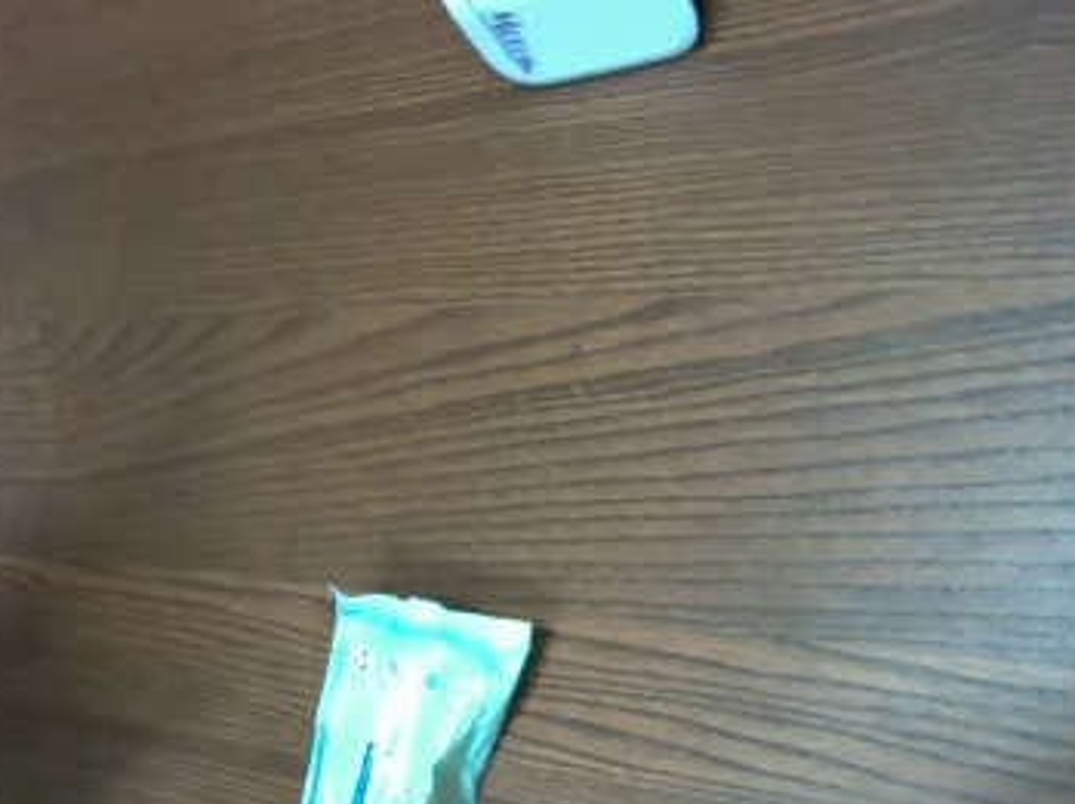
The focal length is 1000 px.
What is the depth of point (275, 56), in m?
0.472
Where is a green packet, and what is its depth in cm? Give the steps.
Position in the image: (426, 663)
Opposite edges: (312, 758), (474, 795)
Apparent span = sqrt((474 - 312)^2 + (795 - 758)^2) = 166 px
Real span: about 6.3 cm
Depth = focal length * real span / apparent span = 1000 * 6.3 / 166 = 38.0 cm
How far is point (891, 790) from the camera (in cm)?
31.9
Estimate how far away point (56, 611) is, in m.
0.492
